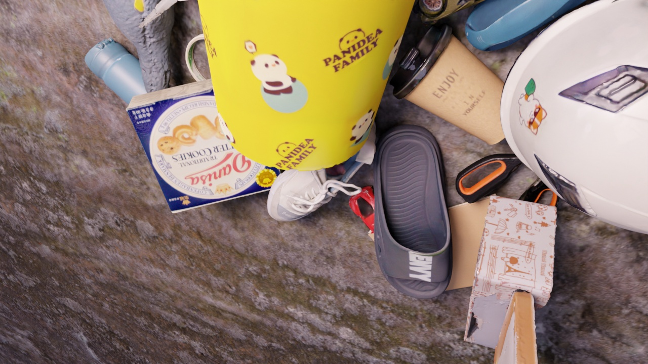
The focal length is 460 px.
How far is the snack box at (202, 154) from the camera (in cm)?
68.3
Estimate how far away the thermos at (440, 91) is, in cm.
51.3
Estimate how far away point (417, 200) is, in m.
0.585
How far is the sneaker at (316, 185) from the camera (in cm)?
65.4
